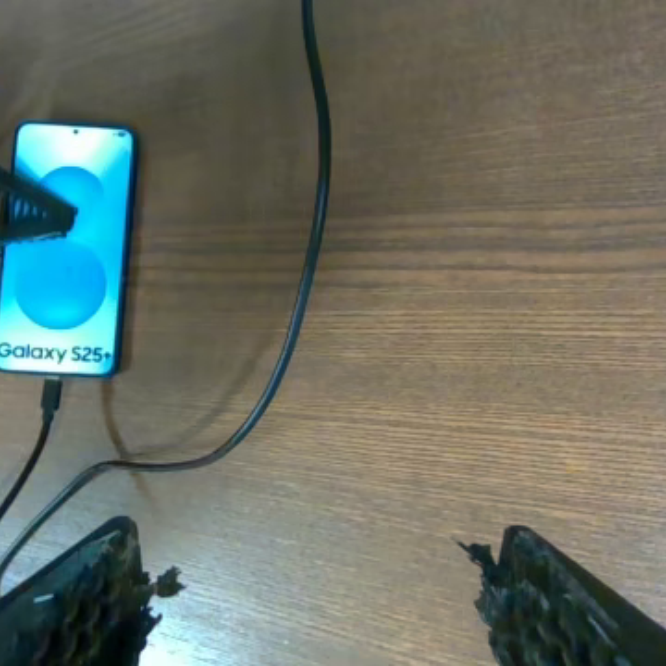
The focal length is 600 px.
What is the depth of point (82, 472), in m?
0.375
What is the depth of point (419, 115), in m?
0.304
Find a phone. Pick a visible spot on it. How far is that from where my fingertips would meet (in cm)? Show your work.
Where the fingertips would meet: pixel (322, 553), depth: about 9.5 cm
Phone: pixel (63, 274), depth: about 36.8 cm
Forward = object depth - fingertip depth = 36.8 - 9.5 = 27.3 cm
Right of the fingertips: about -16.0 cm
Down from the fingertips: about -7.0 cm
Distance = sqrt(forward^2 + right^2 + down^2) = sqrt(27.3^2 + (-16.0)^2 + (-7.0)^2) = 32.4 cm
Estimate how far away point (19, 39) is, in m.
0.462
